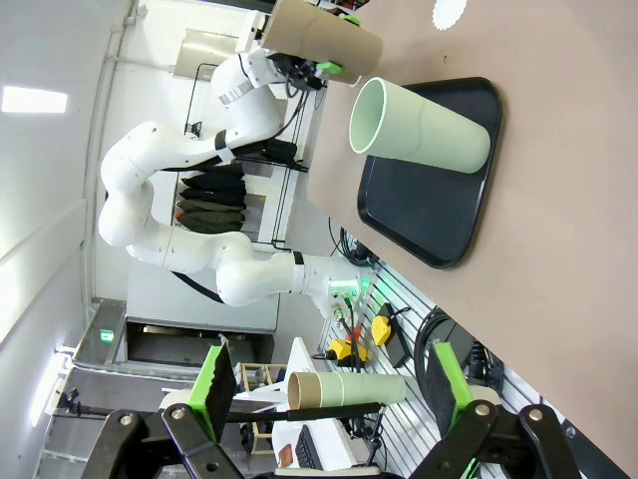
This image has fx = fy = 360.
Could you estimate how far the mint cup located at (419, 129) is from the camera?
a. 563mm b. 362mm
b

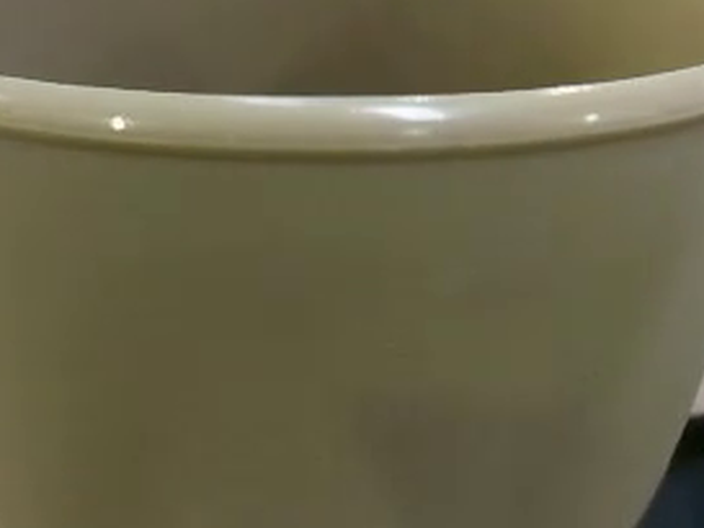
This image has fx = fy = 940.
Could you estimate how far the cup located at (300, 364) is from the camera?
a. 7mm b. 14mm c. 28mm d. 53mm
d

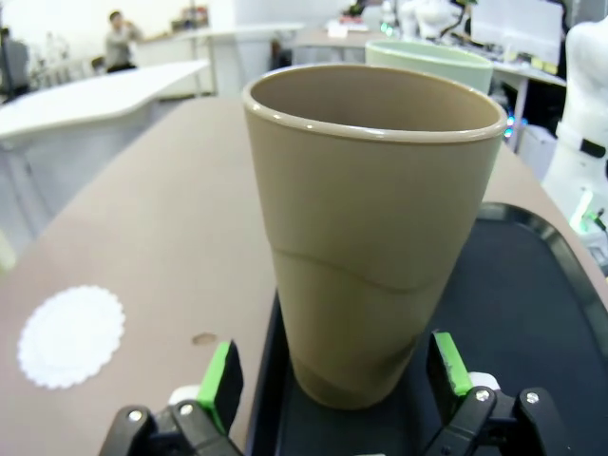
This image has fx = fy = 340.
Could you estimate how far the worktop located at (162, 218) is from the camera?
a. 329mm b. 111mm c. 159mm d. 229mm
a

